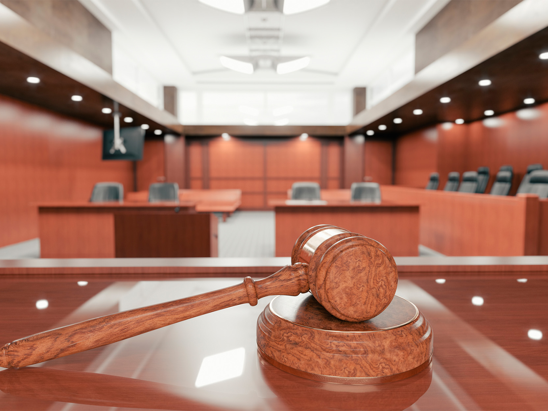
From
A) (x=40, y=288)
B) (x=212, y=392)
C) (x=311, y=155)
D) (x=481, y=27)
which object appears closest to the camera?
(x=212, y=392)

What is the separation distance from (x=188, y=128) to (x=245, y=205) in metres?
3.27

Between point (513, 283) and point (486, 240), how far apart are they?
4.52m

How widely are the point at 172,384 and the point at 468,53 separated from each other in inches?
218

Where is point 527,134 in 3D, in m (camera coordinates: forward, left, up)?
(7.34, -5.36, 1.50)

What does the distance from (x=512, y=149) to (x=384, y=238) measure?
199 inches

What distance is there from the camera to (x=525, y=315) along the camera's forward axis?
0.60 meters

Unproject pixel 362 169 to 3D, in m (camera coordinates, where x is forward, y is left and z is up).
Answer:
(12.13, -3.07, 1.25)

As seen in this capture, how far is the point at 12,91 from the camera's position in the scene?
18.7ft

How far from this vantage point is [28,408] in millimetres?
351

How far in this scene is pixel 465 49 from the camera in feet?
15.5

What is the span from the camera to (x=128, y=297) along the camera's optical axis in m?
0.71

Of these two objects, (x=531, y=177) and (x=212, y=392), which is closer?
(x=212, y=392)

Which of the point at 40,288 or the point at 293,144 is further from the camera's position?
the point at 293,144

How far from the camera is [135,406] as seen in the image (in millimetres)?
359

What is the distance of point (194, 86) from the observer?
1140 centimetres

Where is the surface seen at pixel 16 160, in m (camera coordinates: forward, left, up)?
(6.27, 4.56, 0.80)

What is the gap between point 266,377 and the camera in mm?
419

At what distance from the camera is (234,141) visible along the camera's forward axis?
488 inches

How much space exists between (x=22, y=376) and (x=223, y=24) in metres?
7.48

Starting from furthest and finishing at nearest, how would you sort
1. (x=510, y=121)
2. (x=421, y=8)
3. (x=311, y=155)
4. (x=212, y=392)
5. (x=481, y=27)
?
(x=311, y=155)
(x=510, y=121)
(x=421, y=8)
(x=481, y=27)
(x=212, y=392)

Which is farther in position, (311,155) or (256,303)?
(311,155)

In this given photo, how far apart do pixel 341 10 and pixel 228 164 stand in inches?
279
